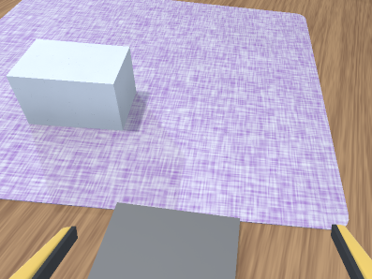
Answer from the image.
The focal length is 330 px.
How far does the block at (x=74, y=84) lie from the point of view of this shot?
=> approx. 9.7 inches
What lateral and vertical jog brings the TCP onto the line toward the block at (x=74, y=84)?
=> left 4.2 inches; up 1.0 inches
